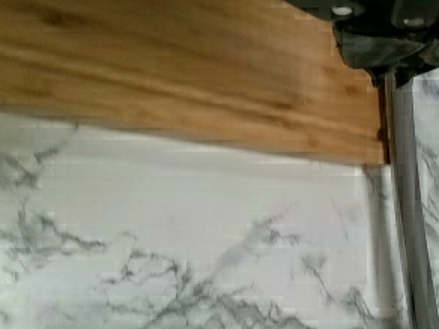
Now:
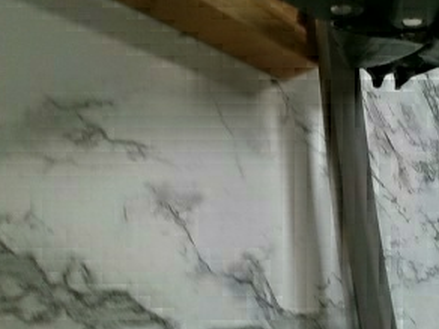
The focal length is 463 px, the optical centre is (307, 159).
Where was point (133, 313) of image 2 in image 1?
[298, 327]
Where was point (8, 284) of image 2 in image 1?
[248, 320]
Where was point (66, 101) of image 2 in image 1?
[262, 222]
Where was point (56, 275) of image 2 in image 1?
[265, 313]
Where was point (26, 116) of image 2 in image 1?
[247, 235]
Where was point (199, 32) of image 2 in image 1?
[321, 160]
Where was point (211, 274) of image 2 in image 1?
[334, 301]
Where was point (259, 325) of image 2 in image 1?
[360, 327]
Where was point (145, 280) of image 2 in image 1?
[302, 309]
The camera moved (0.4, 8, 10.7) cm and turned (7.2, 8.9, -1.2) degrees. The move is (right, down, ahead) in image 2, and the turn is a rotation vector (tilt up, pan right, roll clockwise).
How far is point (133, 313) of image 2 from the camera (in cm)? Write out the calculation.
In image 1: (298, 327)
Lens distortion: small
Corrected for the turn = (298, 327) rotated by (-7.2, -8.9, 1.2) degrees = (218, 399)
Shift in y = 399 - 313 = 86 px
Pixels from centre = 399 - 159 = 240 px
Depth = (focal length × move down - pixels from centre × move ahead) / shift = (463 × 8 - 240 × 10.7) / 86 = (3704 - 2568) / 86 = 1136 / 86 = 13.2 cm
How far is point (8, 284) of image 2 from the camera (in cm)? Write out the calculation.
In image 1: (248, 320)
Lens distortion: small
Corrected for the turn = (248, 320) rotated by (-7.2, -8.9, 1.2) degrees = (163, 393)
Shift in x = 163 - 8 = 155 px
Pixels from centre = 163 - 307 = -144 px
Depth = (focal length × move right - pixels from centre × move ahead) / shift = (463 × 0.4 - (-144) × 10.7) / 155 = (185.2 - (-1540.8)) / 155 = 1726 / 155 = 11.1 cm
